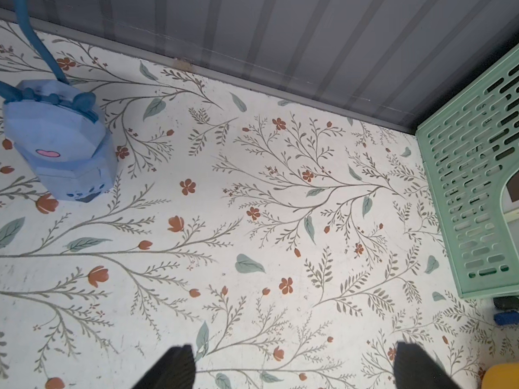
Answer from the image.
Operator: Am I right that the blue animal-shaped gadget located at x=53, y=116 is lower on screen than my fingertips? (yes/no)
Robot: No
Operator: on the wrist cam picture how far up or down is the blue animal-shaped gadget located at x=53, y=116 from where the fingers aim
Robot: Up 0.046 metres
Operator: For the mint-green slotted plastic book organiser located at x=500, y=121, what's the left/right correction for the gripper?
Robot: Right 0.260 metres
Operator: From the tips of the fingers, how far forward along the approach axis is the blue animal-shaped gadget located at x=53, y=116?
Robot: 0.123 metres
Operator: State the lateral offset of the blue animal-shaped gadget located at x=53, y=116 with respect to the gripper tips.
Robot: Left 0.150 metres
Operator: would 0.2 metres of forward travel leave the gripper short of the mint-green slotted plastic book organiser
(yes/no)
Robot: Yes
